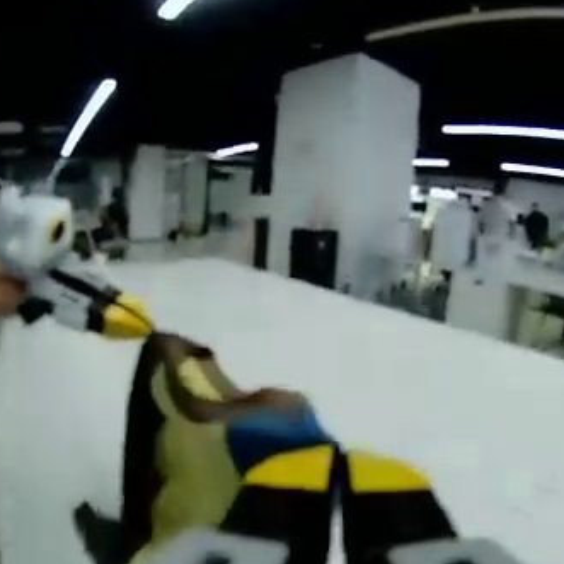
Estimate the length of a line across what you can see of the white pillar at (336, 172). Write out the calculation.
Real span ≈ 137.4 cm
Edges: (274, 167), (413, 179)
Span in the image = sqrt((413 - 274)^2 + (179 - 167)^2) = 140 px
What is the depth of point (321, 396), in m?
0.635
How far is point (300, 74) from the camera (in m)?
3.074
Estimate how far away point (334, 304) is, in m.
1.240
